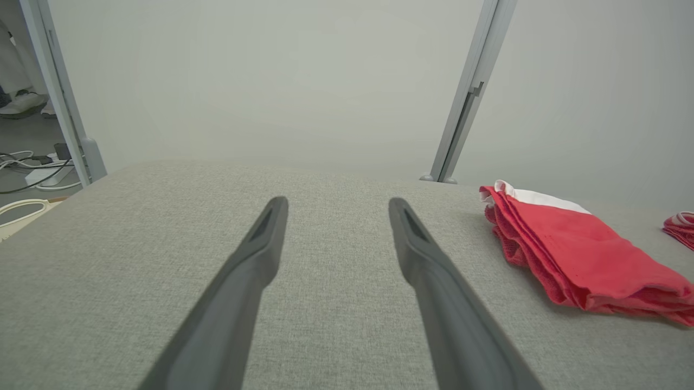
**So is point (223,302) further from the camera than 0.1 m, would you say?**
nope

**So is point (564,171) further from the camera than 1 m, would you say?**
nope

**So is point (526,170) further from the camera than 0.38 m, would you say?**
yep

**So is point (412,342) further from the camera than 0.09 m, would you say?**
yep

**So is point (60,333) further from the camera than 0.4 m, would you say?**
nope

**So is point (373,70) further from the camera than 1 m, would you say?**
nope

